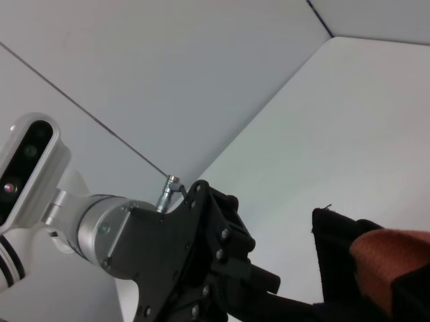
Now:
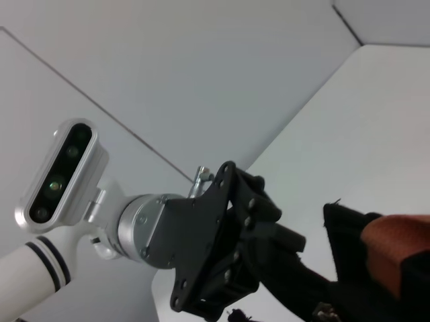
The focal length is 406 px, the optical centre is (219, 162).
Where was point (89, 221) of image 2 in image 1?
[47, 224]
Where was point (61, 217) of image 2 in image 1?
[16, 220]
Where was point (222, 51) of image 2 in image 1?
[192, 36]
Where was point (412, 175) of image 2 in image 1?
[376, 174]
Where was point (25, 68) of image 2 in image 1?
out of view
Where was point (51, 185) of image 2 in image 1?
[5, 187]
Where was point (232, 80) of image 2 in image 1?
[201, 67]
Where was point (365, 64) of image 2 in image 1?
[334, 57]
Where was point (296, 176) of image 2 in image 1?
[263, 168]
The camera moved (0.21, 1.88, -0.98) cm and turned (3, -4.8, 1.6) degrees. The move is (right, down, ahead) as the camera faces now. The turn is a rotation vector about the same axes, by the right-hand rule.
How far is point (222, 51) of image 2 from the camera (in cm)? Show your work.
Match in image 1: (192, 36)
Lens distortion: small
With the camera's turn undone = (192, 36) rotated by (-3, 4.8, -1.6) degrees = (223, 60)
Disparity in y = 60 - 51 = 9 px, too small to triangulate
Depth by eye ≈ 71.2 cm
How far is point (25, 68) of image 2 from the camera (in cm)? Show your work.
Match in image 1: out of view, so can't triangulate
Depth by eye ≈ 62.1 cm
